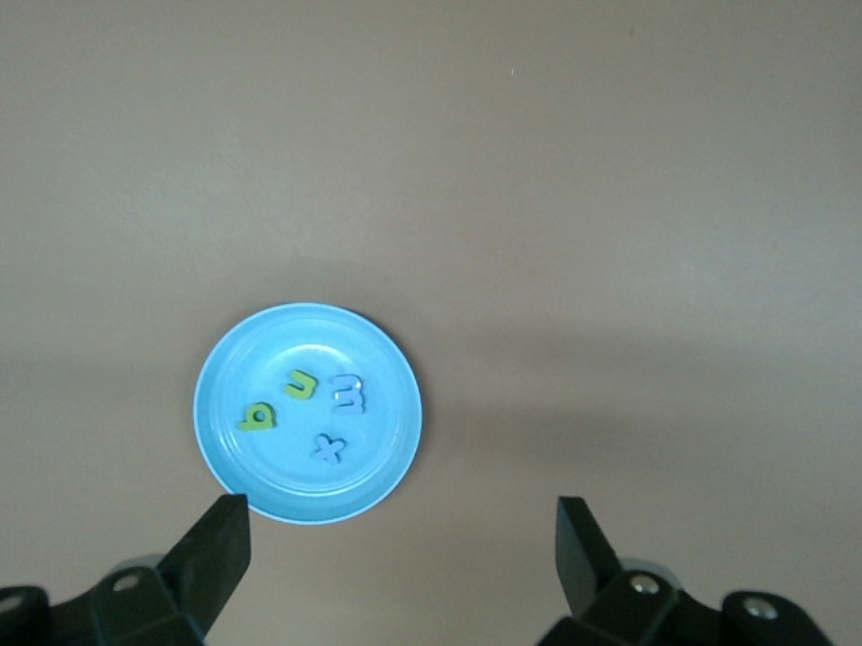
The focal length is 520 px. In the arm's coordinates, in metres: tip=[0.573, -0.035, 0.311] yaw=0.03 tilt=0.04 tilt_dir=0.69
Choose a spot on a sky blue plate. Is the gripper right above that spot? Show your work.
Sky blue plate: at (310, 404)
Spot straight below the gripper: (413, 379)
Gap right in the picture ≈ -0.096 m
Gap up in the picture ≈ -0.024 m
Picture right, in the arm's axes = (cos(yaw), sin(yaw)) = (cos(0.03), sin(0.03)) = (1.000, 0.030)
Picture up, in the arm's axes = (-sin(yaw), cos(yaw)) = (-0.030, 1.000)
Move = gap right × picture right + gap up × picture up = -0.096 × (1.000, 0.030) + (-0.024) × (-0.030, 1.000) = (-0.095, -0.027) m
New position = tip + move = (0.573, -0.035) + (-0.095, -0.027) = (0.478, -0.062) m
Distance to move = √((-0.095)² + (-0.027)²) = 0.099 m
Lined up (within 0.02 m)? 0.099 ≥ 0.02, so no
